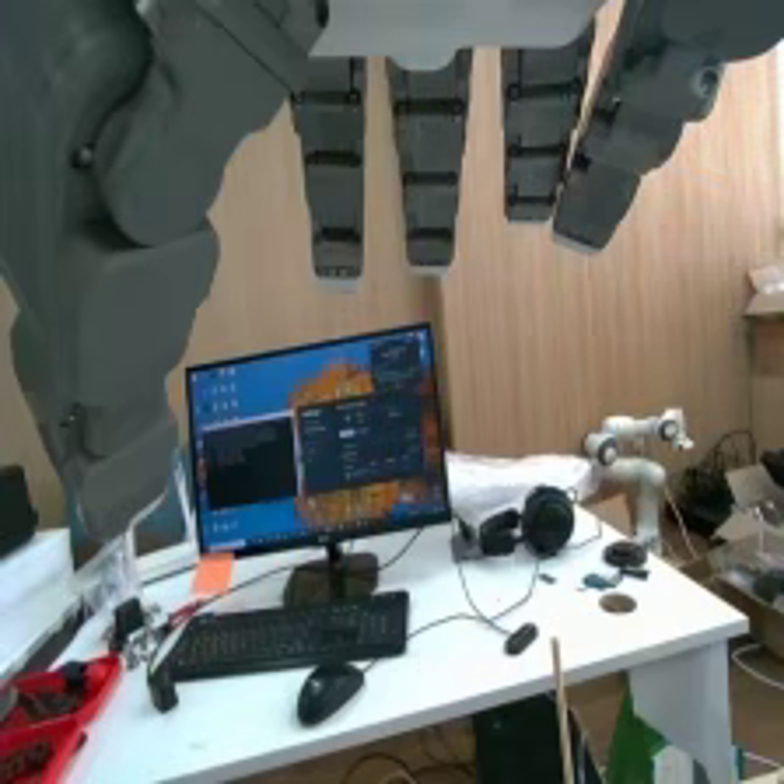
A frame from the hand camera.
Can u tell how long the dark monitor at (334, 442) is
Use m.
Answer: About 0.547 m.
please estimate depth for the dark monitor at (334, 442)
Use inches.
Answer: I'd say 40.8 in.
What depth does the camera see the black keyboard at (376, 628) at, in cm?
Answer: Its depth is about 84.4 cm.
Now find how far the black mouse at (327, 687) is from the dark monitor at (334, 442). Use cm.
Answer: Around 41.9 cm.
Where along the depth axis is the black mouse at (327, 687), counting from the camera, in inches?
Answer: Depth: 27.4 in.
